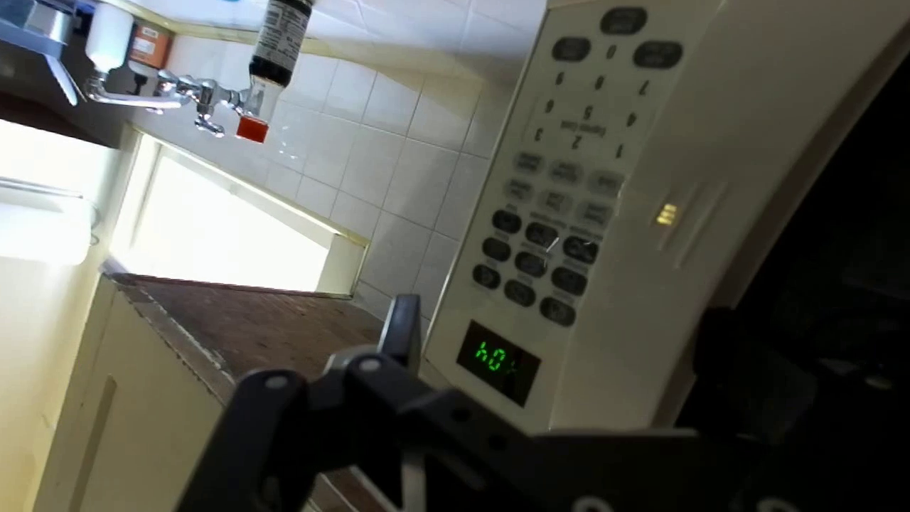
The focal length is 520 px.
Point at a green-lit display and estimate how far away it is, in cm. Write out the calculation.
Location: (494, 360)
Endpoints: (486, 382), (509, 342)
Apparent span = sqrt((509 - 486)^2 + (382 - 342)^2) = 46 px
Physical span: about 1.9 cm
Depth = focal length * physical span / apparent span = 520 * 1.9 / 46 = 21.5 cm
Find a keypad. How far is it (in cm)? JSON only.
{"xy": [520, 292], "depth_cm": 20.2}
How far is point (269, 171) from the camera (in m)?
0.958
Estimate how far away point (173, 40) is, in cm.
132.0
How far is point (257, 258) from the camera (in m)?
1.039
